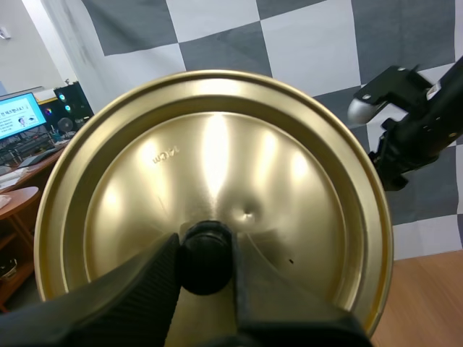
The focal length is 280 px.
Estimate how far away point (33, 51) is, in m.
3.50
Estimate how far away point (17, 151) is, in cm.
301.5
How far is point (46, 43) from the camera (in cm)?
340.9
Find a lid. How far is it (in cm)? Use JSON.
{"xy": [235, 148], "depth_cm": 14.9}
